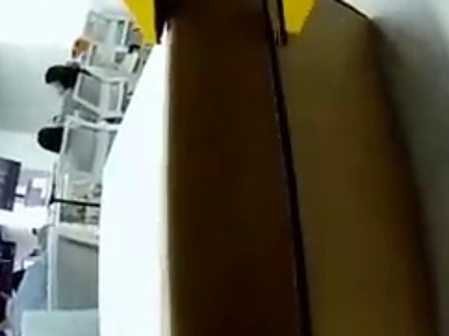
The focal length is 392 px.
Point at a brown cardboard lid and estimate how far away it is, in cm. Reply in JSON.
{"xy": [236, 262], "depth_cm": 12.5}
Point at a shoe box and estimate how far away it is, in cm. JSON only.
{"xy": [361, 225], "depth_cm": 17.1}
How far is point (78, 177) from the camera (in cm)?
288.9
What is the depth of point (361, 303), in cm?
15.9
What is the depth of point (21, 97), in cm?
507.5
